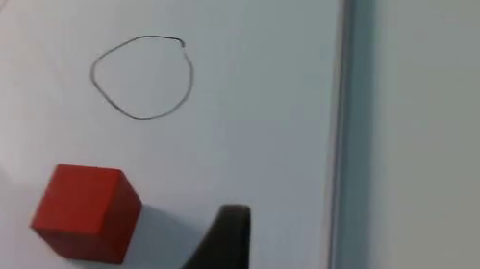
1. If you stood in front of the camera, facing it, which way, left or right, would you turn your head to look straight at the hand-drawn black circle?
Right
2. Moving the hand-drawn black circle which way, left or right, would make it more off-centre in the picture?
Left
